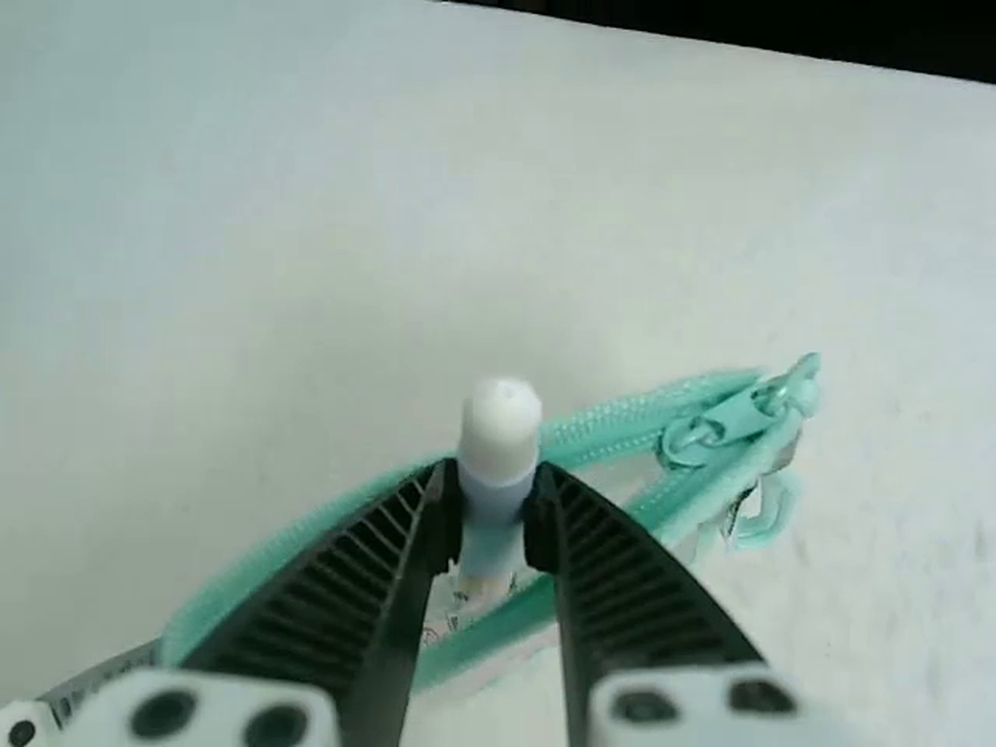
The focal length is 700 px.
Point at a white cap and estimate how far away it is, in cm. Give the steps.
Position in the image: (501, 425)
Edges: (461, 426), (539, 436)
Size in pixels = √((539 - 461)² + (436 - 426)²) = 79 px
True size ≈ 1.5 cm
Depth = focal length × true size / size in pixels = 700 × 1.5 / 79 = 13.3 cm
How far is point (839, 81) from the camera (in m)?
0.36
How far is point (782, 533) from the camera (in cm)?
30.0
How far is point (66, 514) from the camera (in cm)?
34.5
